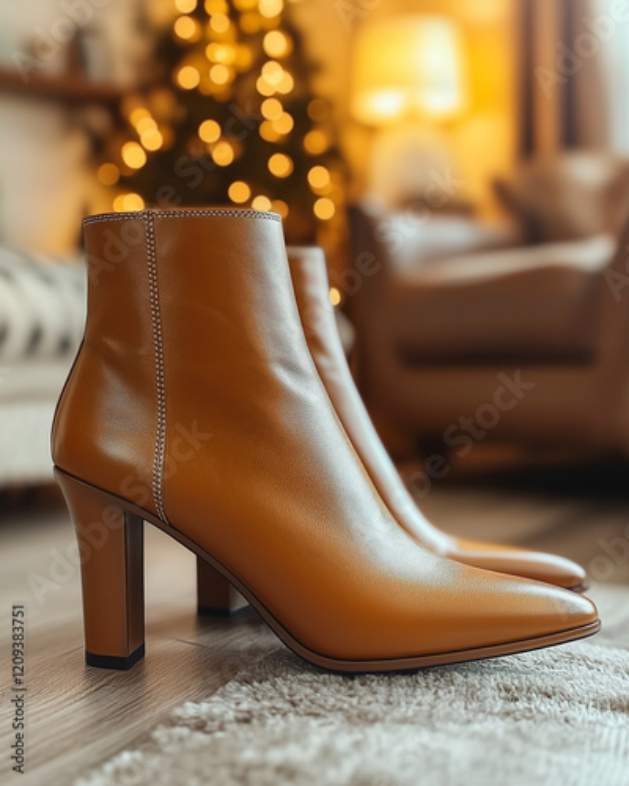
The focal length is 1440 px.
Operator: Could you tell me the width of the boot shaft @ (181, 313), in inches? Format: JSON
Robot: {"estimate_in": 3.1}
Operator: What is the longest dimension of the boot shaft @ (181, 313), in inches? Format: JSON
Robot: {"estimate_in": 5.3}
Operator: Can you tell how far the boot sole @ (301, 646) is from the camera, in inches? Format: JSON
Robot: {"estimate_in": 24.1}
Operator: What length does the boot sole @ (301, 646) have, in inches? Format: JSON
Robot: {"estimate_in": 9.2}
